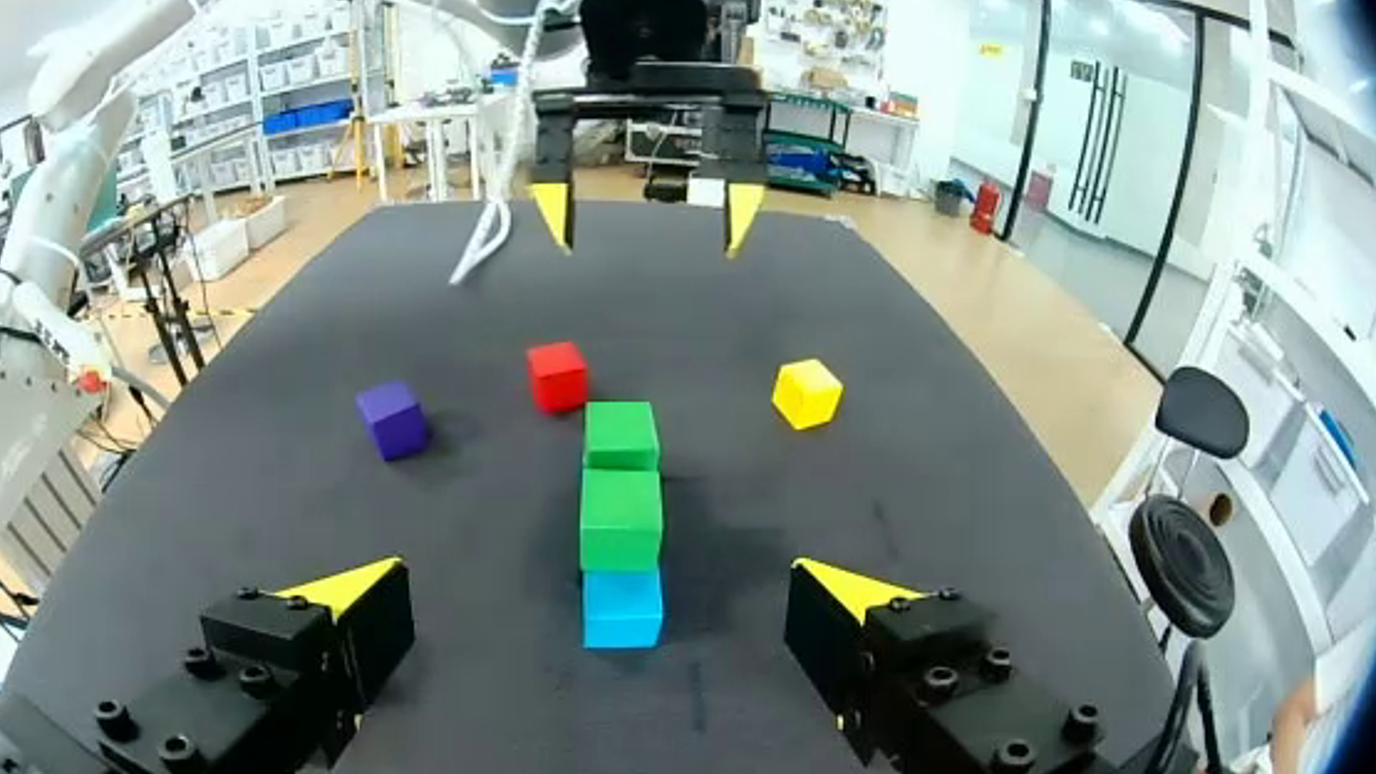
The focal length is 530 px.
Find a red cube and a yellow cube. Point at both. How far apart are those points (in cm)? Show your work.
Red cube: pixel (556, 363), depth ≈ 31.6 cm
Yellow cube: pixel (809, 390), depth ≈ 30.5 cm
Gap across the image ≈ 15.4 cm
Depth gap = 31.6 − 30.5 = 1.1 cm
Distance = √(gap across the image² + depth gap²) = √(15.4² + 1.1²) = 15.4 cm
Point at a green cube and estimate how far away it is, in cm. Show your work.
Location: (621, 499)
Edges: (621, 470), (621, 569)
Size in the image = 569 − 470 = 99 px
Physical size ≈ 3.9 cm
Distance from the camera = focal length × physical size / size in the image = 530 × 3.9 / 99 = 20.9 cm
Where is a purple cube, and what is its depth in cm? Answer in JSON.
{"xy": [395, 420], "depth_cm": 27.3}
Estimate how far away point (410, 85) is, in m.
3.51
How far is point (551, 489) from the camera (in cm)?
27.2
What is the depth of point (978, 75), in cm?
327.2
